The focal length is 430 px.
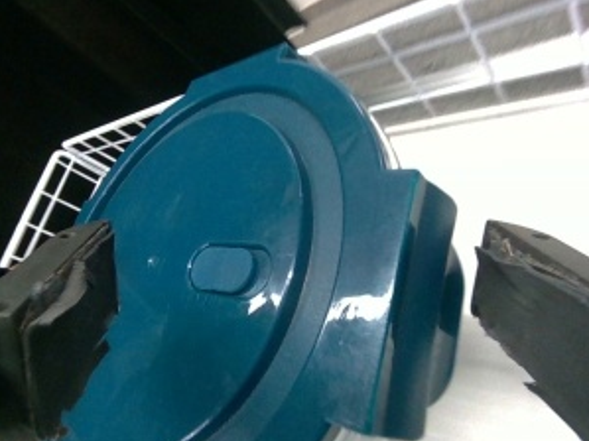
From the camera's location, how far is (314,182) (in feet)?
0.354

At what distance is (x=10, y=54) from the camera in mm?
1037

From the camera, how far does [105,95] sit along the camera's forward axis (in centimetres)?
128.3

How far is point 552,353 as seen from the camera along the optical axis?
0.241 feet

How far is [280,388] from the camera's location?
0.089 meters

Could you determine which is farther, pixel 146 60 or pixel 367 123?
pixel 146 60

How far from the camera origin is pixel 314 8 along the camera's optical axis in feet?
6.162

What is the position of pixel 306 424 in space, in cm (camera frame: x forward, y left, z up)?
(8.1, -0.2, -3.9)

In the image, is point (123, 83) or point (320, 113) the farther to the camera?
point (123, 83)

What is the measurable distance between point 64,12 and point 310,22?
1.029 meters

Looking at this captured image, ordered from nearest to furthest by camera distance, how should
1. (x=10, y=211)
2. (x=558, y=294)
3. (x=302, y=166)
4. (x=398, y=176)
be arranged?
(x=558, y=294), (x=398, y=176), (x=302, y=166), (x=10, y=211)

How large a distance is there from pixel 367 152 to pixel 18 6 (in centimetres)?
134.5

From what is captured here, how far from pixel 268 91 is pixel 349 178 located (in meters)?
0.053

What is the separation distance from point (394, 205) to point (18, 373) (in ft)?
0.240

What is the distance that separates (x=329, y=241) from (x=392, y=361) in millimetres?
29

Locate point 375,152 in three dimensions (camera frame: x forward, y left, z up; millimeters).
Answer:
(99, -18, 15)

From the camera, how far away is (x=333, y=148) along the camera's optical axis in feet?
0.354

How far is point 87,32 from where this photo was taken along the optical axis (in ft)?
4.085

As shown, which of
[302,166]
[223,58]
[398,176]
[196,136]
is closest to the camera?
[398,176]

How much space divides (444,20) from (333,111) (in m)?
0.056

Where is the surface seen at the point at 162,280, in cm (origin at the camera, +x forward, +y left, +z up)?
(13.1, 4.1, -1.9)

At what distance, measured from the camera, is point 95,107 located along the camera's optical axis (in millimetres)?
1248

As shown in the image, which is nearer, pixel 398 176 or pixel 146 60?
pixel 398 176
